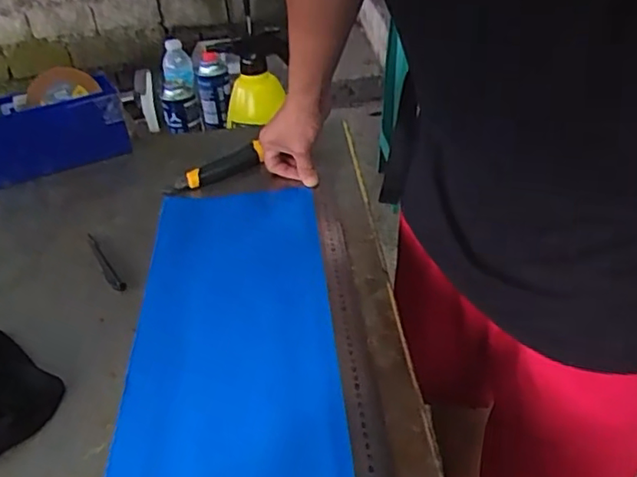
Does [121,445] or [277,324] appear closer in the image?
[121,445]

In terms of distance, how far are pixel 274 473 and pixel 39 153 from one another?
24.41 inches

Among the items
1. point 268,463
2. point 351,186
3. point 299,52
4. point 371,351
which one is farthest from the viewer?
point 351,186

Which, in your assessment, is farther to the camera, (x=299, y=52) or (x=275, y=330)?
(x=299, y=52)

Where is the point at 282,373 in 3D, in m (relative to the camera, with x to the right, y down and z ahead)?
(-0.032, 0.121, 0.548)

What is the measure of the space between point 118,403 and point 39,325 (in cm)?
15.2

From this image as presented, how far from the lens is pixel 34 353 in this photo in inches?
22.86

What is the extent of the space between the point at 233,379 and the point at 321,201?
0.29 metres

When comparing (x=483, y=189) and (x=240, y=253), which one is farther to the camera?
(x=240, y=253)

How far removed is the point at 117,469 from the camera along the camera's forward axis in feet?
1.53

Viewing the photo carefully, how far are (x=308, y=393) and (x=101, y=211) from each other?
389 millimetres

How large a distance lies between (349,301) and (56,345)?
0.29 metres

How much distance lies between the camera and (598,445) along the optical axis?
0.53 meters

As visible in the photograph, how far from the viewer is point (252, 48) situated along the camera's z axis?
1085mm

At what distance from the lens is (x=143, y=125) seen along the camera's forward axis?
1.22 meters

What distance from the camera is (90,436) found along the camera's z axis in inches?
19.85

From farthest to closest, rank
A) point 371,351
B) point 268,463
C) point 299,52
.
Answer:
point 299,52, point 371,351, point 268,463

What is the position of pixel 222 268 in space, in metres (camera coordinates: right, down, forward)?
(-0.109, 0.034, 0.694)

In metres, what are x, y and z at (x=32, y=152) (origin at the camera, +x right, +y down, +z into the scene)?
(-0.405, -0.121, 0.867)

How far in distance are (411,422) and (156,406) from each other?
0.710 ft

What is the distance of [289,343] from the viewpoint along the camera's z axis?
579 millimetres

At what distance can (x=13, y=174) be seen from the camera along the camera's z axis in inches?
33.83

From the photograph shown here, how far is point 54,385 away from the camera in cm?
54.6
